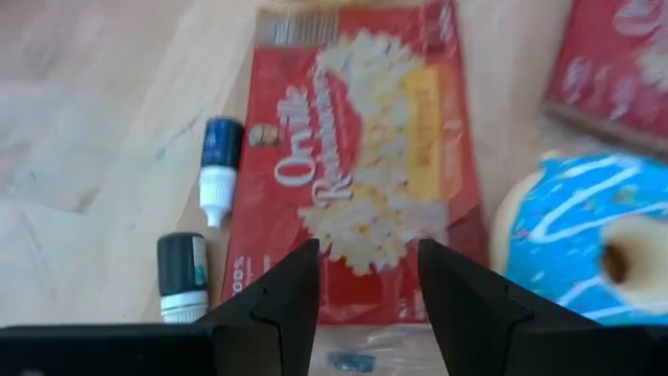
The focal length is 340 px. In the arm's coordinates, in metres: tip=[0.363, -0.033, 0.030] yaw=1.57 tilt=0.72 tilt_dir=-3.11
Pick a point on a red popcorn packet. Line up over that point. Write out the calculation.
Red popcorn packet: at (358, 168)
Going straight down, the gripper lands at: (365, 261)
Error right in the picture ~ -0.002 m
Error up in the picture ~ 0.036 m
Picture right, in the arm's axes = (cos(yaw), sin(yaw)) = (cos(1.57), sin(1.57)) = (0.001, 1.000)
Picture up, in the arm's axes = (-sin(yaw), cos(yaw)) = (-1.000, 0.001)
Move = error right * picture right + error up * picture up = -0.002 * (0.001, 1.000) + 0.036 * (-1.000, 0.001) = (-0.036, -0.002) m
Target = tip + move = (0.363, -0.033) + (-0.036, -0.002) = (0.327, -0.035) m
Length of the move = sqrt((-0.036)**2 + (-0.002)**2) = 0.036 m
Lined up already (within 0.02 m)? 0.036 >= 0.02, so no
